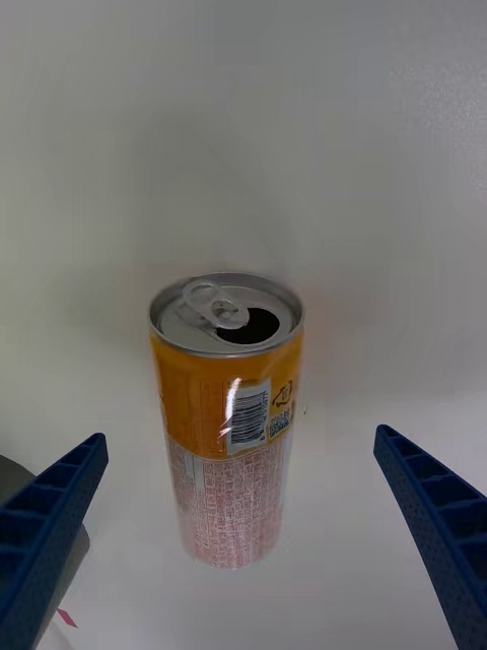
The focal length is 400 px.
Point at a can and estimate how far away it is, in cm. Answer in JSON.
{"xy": [227, 369], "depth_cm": 11.6}
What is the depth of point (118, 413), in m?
0.234
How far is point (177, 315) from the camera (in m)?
0.129
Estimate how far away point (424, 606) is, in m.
0.234
